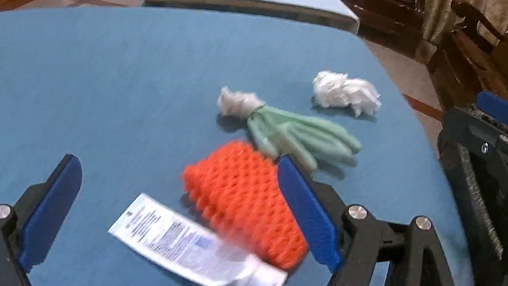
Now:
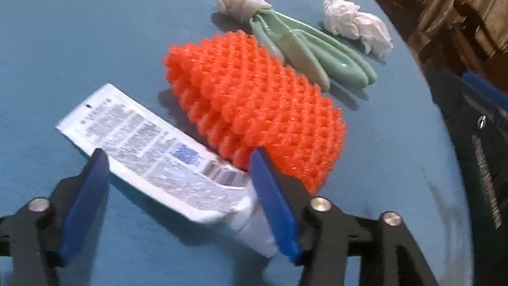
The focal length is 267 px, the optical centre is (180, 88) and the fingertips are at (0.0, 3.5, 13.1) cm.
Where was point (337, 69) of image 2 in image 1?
[323, 151]
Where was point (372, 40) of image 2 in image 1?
[361, 104]
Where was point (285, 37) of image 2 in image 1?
[277, 134]
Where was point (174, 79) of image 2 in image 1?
[190, 189]
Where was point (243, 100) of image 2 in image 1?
[240, 203]
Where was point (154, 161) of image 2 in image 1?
[181, 250]
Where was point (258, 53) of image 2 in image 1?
[253, 159]
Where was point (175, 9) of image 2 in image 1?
[184, 117]
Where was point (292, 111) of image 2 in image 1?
[277, 205]
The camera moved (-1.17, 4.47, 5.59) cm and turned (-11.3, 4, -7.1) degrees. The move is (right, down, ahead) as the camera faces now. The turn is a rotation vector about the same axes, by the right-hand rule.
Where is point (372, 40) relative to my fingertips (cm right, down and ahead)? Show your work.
Match in image 1: (361, 104)
Lens distortion: too large to triangulate
Depth ≈ 24.3 cm
Right of the camera ≈ 21.8 cm
Down from the camera ≈ -5.4 cm
From the fingertips = (right, down, depth) - fingertips = (21.8, -5.4, 24.3) - (0.0, 3.5, 13.1) = (21.8, -8.9, 11.2) cm
Between the fingers? no
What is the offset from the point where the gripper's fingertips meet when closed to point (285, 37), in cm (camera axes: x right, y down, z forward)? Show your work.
Match in image 1: (277, 134)
Lens distortion: too large to triangulate
Depth ≈ 19.6 cm
Right of the camera ≈ 8.3 cm
Down from the camera ≈ -4.0 cm
From the fingertips = (right, down, depth) - fingertips = (8.3, -4.0, 19.6) - (0.0, 3.5, 13.1) = (8.3, -7.5, 6.5) cm
Between the fingers? no
